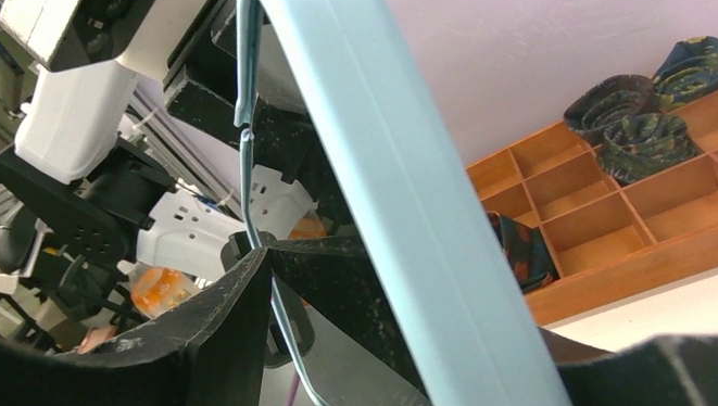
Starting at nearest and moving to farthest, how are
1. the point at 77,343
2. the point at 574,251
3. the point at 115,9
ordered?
the point at 115,9
the point at 574,251
the point at 77,343

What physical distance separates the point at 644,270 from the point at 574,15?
32.9 centimetres

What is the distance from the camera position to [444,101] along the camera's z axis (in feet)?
2.17

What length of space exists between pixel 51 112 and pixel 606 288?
48.8cm

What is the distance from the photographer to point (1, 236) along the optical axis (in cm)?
52.7

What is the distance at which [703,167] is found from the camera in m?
0.46

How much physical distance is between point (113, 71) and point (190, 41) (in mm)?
156

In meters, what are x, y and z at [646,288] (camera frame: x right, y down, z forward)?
(0.267, 0.079, 0.441)

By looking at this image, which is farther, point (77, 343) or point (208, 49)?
point (77, 343)

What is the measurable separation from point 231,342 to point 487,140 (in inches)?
25.48

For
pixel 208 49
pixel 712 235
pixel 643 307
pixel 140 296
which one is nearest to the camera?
pixel 208 49

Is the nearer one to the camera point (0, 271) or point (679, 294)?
point (679, 294)

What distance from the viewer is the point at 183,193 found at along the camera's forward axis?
42.7 centimetres

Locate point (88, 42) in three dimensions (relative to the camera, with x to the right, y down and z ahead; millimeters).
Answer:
(-98, -58, 166)

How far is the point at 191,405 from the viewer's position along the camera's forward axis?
2.60 inches

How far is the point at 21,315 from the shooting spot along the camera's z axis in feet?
8.11

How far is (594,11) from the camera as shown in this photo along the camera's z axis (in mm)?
578

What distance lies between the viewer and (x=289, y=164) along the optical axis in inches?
8.09

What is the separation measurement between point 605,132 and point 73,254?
1.822 ft

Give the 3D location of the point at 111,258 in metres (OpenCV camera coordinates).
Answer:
(-0.219, 0.049, 0.406)

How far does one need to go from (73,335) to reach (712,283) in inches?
132.87

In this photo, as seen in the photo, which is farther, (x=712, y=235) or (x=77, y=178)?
(x=712, y=235)

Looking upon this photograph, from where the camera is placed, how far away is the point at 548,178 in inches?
22.57
